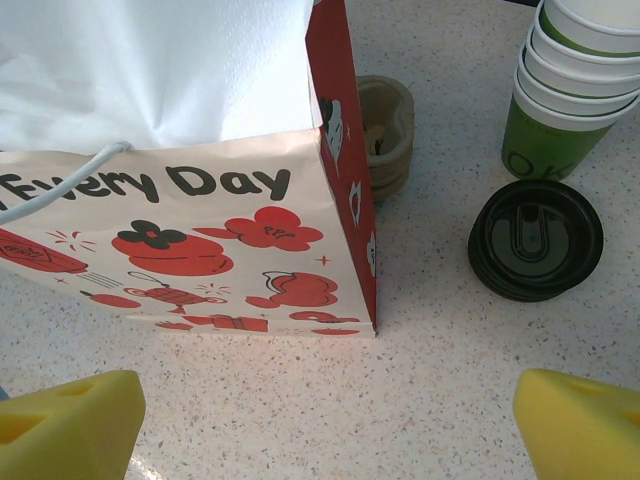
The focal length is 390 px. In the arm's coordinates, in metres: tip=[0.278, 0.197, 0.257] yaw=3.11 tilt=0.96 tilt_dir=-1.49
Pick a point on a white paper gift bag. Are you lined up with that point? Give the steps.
White paper gift bag: pixel (201, 230)
Where the gripper would land if lowered vertically: (375, 433)
Error right in the picture ≈ -0.059 m
Error up in the picture ≈ 0.072 m
Picture right, in the arm's axes = (cos(yaw), sin(yaw)) = (cos(3.11), sin(3.11)) = (-1.000, 0.032)
Picture up, in the arm's axes = (-sin(yaw), cos(yaw)) = (-0.032, -1.000)
Move = error right × picture right + error up × picture up = -0.059 × (-1.000, 0.032) + 0.072 × (-0.032, -1.000) = (0.057, -0.074) m
Target = tip + move = (0.278, 0.197) + (0.057, -0.074) = (0.335, 0.123) m
Distance to move = √(0.057² + (-0.074)²) = 0.093 m
Lined up (within 0.02 m)? 0.093 ≥ 0.02, so no
